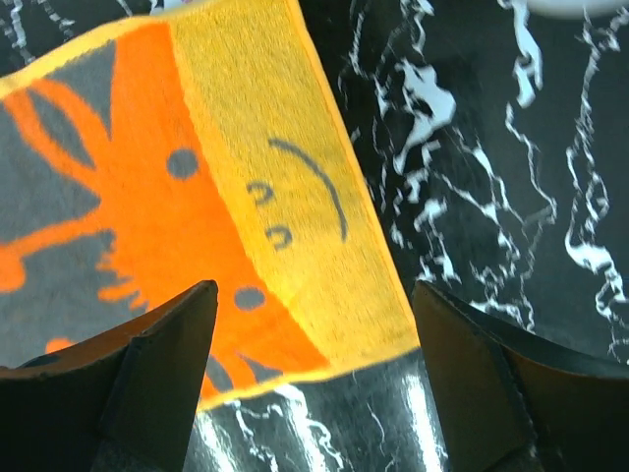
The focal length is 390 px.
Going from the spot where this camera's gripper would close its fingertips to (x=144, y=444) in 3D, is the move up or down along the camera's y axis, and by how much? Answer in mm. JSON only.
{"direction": "down", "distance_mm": 28}

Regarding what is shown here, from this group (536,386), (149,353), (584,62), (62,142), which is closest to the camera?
(536,386)

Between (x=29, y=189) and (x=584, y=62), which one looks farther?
(x=29, y=189)

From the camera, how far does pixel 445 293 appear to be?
0.419 feet

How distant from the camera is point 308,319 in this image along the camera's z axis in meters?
0.257

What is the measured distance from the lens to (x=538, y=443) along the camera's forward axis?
0.067 metres

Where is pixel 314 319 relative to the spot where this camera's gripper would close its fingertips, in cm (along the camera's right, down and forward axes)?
(-0.1, 3.3, 10.7)

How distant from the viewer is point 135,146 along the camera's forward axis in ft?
0.733

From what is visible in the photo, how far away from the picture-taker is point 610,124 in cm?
20.6

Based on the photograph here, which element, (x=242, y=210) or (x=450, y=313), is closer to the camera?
(x=450, y=313)

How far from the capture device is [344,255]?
0.785 feet

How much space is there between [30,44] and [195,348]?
0.203 meters

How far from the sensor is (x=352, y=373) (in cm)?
27.5

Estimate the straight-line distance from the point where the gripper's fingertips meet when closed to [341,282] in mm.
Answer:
99

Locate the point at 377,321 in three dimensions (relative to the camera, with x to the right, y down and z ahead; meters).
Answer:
(0.039, 0.054, 0.256)

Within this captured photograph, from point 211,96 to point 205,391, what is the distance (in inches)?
8.20

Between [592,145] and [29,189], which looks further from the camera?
[29,189]

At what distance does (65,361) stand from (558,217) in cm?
24.7

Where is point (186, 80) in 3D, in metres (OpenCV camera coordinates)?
(-0.072, -0.088, 0.209)

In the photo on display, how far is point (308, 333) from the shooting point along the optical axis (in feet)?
0.857

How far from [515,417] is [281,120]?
0.182m

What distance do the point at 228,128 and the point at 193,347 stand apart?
5.37 inches

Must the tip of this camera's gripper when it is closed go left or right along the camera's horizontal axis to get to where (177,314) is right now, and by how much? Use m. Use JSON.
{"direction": "left", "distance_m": 0.038}

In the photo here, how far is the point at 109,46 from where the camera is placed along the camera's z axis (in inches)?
8.12

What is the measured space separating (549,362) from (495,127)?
0.560ft

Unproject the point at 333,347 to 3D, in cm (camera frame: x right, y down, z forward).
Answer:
(1.0, 7.4, 26.5)

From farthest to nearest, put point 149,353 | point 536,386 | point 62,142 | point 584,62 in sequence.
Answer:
point 62,142 → point 584,62 → point 149,353 → point 536,386
